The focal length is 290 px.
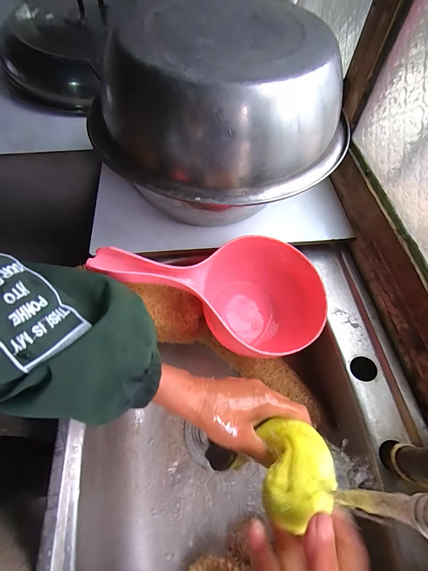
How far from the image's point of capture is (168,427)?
0.452 metres

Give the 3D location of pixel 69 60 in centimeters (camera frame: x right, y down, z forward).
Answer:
(-29.6, -46.2, 59.3)

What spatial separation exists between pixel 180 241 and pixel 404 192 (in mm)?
310

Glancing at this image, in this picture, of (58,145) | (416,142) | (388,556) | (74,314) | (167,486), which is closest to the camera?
(74,314)

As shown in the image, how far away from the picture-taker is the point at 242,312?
1.490 ft

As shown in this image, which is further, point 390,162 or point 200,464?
point 200,464

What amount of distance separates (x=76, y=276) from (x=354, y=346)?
13.67 inches

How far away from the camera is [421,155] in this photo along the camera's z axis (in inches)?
12.95

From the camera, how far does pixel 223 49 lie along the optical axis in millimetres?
303

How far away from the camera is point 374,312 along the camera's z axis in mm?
399

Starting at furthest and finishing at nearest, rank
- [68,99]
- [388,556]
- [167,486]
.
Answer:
1. [68,99]
2. [167,486]
3. [388,556]

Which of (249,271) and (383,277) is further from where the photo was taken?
(249,271)

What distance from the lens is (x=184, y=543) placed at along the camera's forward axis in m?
0.378

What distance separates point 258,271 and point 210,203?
16.5cm

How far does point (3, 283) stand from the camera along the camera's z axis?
22.4 centimetres

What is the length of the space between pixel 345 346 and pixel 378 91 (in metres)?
0.343

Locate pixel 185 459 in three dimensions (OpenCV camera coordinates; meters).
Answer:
(-0.042, 0.260, 0.430)

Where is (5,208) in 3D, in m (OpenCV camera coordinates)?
(-0.456, -0.168, 0.630)

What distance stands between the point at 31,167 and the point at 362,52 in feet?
1.969

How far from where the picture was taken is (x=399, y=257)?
0.358m

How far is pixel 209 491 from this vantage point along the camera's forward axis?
0.411m

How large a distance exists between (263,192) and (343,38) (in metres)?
0.355

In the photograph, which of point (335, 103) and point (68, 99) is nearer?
point (335, 103)
